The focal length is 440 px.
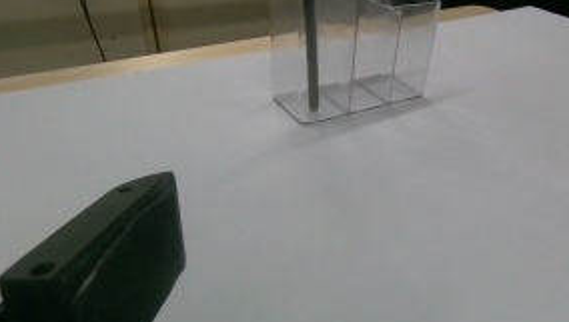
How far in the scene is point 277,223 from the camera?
247 millimetres

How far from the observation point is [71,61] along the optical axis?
136.8cm

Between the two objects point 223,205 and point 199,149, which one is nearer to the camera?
point 223,205

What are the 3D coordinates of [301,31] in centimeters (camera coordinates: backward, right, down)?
(-29.6, 1.2, -8.9)

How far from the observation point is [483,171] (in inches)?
11.25

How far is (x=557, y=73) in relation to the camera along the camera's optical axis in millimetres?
429

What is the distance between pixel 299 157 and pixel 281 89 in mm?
76

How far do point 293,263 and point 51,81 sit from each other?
1.171 feet

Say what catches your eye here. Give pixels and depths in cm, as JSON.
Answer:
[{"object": "organizer", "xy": [355, 41], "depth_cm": 31.0}]

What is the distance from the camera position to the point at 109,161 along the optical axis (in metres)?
0.300

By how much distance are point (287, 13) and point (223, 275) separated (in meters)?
0.186

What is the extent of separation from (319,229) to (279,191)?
42 mm

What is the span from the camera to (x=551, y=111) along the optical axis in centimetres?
35.8

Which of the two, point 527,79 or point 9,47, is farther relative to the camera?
point 9,47

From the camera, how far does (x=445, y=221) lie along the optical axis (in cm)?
24.5

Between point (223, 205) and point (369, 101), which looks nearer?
point (223, 205)

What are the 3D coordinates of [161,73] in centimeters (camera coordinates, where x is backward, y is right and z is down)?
(-42.1, -11.3, -8.2)

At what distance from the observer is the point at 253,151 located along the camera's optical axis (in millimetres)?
309
